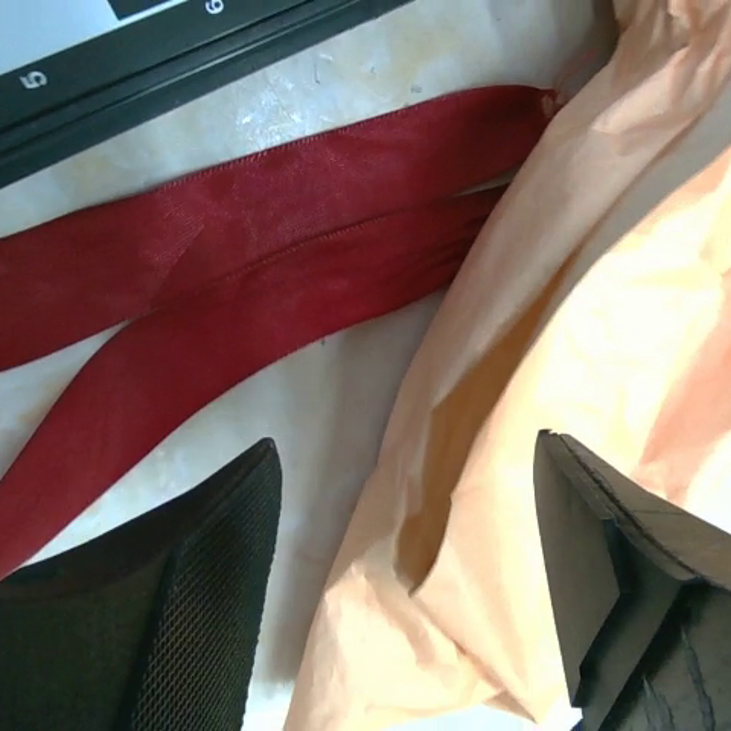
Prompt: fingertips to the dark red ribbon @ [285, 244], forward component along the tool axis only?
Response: 4.8 cm

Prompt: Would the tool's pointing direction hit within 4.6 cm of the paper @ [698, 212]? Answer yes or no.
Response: no

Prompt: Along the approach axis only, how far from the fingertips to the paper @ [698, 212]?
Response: 7.0 cm

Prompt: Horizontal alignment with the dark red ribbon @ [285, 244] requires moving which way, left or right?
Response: left

